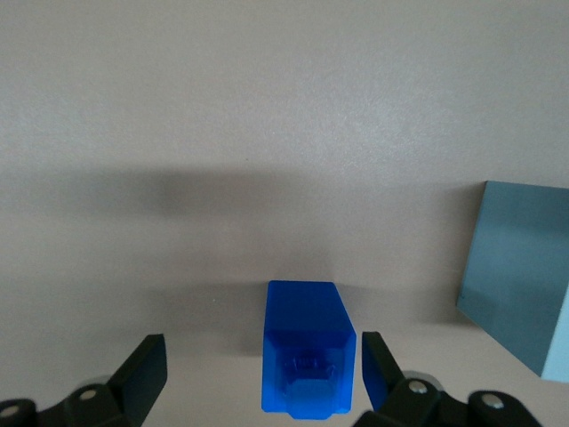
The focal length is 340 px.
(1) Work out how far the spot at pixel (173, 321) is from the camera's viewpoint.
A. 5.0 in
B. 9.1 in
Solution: B
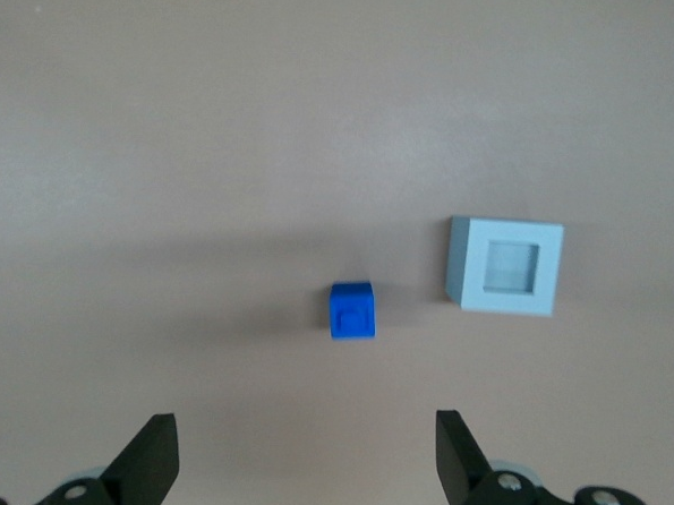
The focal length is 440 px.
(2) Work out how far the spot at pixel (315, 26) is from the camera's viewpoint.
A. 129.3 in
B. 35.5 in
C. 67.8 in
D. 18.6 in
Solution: D
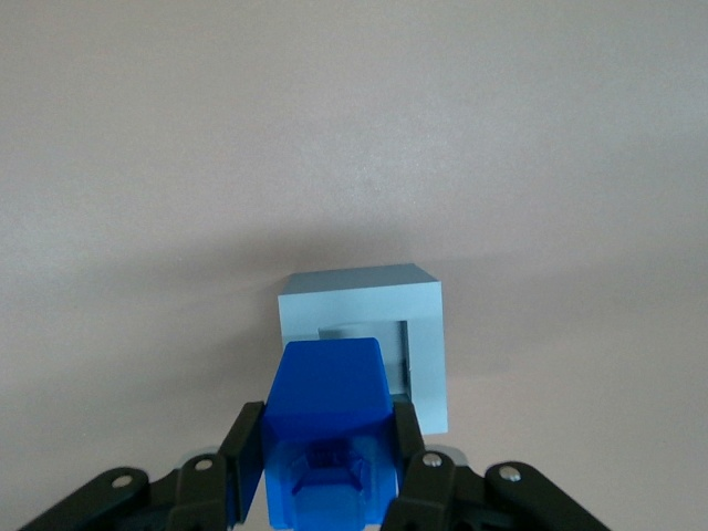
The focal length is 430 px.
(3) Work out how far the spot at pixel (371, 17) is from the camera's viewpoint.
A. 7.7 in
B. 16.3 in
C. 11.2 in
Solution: C
